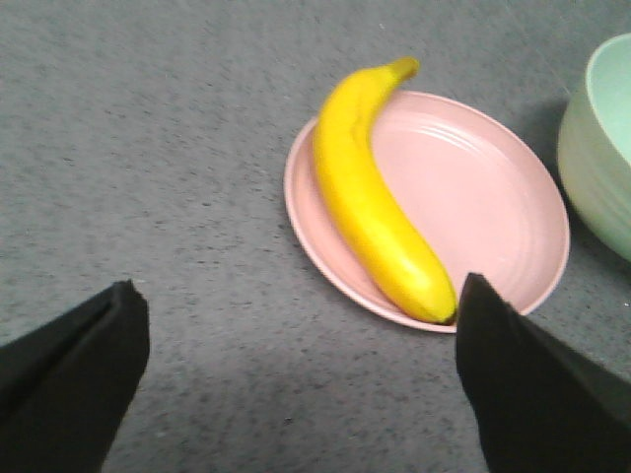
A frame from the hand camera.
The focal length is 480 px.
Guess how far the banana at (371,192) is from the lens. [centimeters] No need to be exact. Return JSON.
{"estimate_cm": 30}
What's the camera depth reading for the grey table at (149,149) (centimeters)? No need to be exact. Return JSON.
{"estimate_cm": 35}
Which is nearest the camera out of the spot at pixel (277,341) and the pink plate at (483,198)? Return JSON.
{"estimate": "spot at pixel (277,341)"}
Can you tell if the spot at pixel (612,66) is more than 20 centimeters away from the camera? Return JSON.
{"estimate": true}
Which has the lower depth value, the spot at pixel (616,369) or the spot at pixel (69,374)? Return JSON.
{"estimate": "spot at pixel (69,374)"}
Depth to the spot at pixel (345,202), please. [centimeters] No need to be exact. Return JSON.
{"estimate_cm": 30}
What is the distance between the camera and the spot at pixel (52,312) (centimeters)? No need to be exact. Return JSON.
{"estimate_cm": 27}
